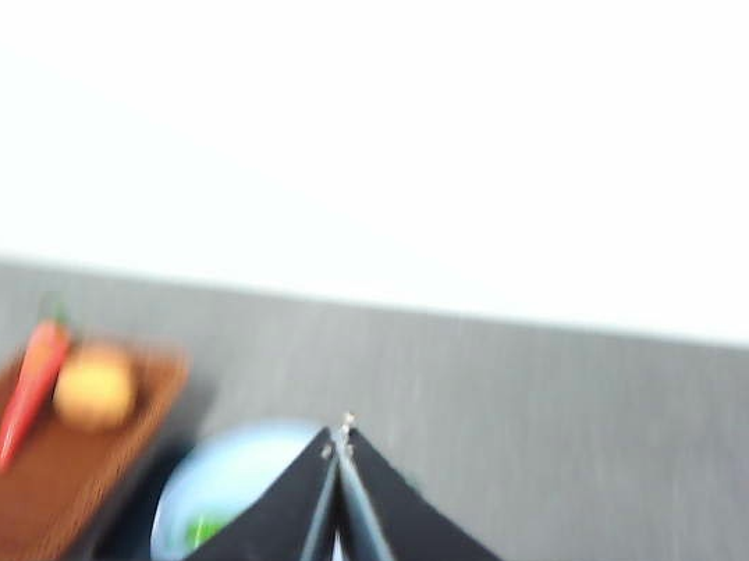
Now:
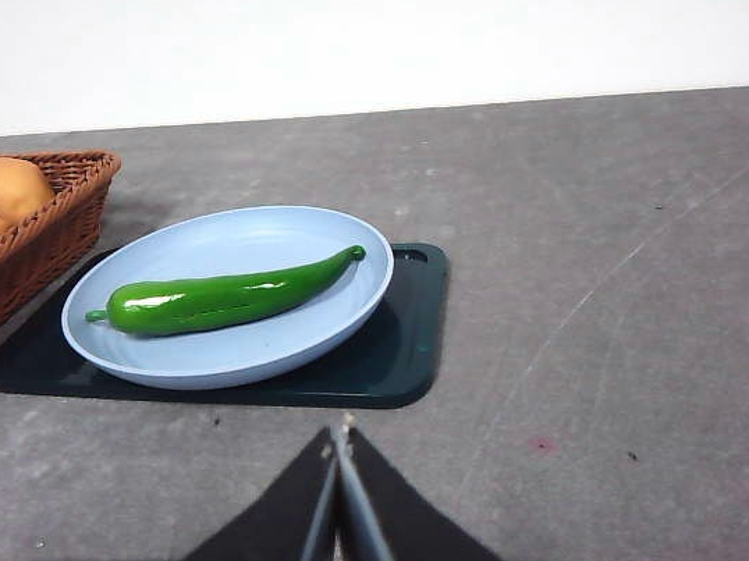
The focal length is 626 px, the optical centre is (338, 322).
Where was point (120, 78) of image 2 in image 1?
[176, 248]
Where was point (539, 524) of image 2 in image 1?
out of view
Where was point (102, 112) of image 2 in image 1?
[156, 268]
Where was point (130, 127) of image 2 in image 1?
[177, 281]
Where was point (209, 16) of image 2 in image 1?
[257, 219]
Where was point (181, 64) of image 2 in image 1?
[228, 247]
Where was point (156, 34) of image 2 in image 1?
[212, 224]
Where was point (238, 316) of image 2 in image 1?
hidden
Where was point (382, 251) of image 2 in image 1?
hidden
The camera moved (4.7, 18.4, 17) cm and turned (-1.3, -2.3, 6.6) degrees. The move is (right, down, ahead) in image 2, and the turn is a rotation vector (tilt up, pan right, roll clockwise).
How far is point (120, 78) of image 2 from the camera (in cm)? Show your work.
Match in image 1: (176, 248)
Lens distortion: small
Corrected for the turn = (176, 248) rotated by (1.3, 2.3, -6.6) degrees = (194, 252)
Parallax in y = 252 - 78 = 174 px
Pixels from centre = 252 - 322 = -70 px
Depth = (focal length × move down - pixels from centre × move ahead) / parallax = (626 × 18.4 - (-70) × 17) / 174 = (11518.4 - (-1190)) / 174 = 12708.4 / 174 = 73.0 cm
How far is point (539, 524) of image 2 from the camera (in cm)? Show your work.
Match in image 1: out of view, so can't triangulate
Depth by eye ≈ 24.8 cm
